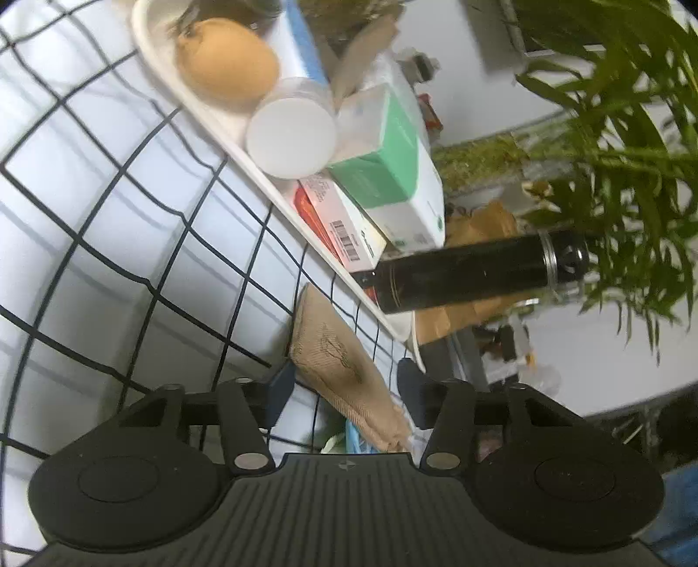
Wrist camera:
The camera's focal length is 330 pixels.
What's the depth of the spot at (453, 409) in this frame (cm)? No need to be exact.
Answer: 8cm
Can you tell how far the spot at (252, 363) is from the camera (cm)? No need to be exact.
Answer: 17cm
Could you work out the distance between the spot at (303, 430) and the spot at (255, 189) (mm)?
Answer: 160mm
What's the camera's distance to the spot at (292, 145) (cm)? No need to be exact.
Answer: 17cm
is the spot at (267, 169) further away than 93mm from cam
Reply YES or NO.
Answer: YES
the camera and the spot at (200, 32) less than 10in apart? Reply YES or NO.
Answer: YES
